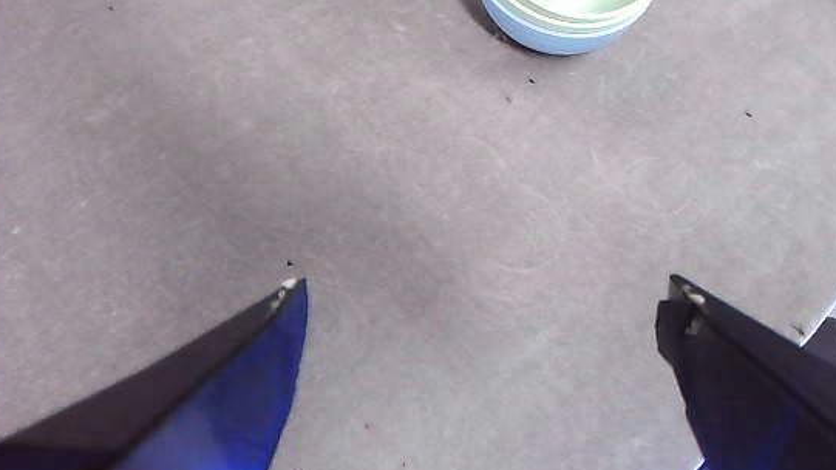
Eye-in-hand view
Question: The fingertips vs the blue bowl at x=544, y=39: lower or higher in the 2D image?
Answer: lower

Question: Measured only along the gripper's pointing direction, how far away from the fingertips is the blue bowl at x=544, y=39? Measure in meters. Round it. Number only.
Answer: 0.37

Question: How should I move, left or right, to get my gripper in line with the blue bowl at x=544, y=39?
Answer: right

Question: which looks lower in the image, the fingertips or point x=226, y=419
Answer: point x=226, y=419

